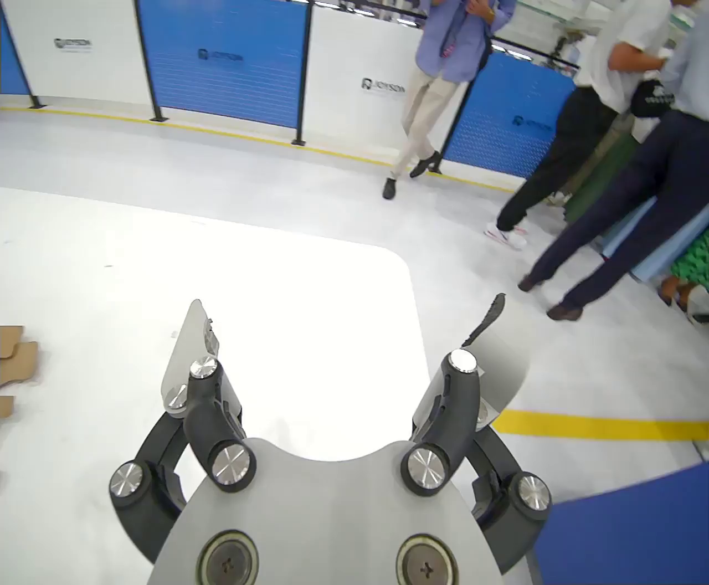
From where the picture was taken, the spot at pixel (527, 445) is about 96.1 cm away.
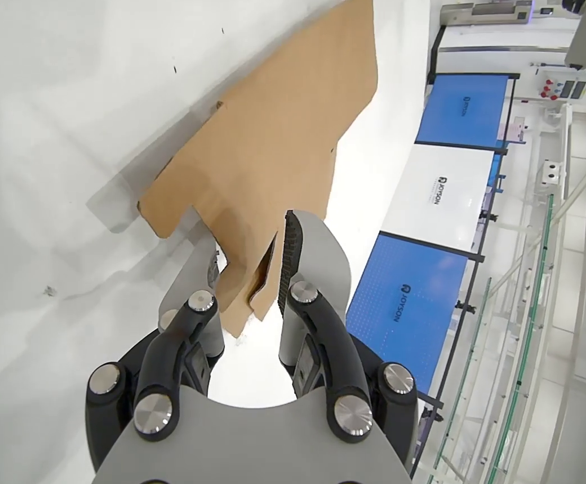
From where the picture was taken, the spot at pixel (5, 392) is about 8.1 cm away.
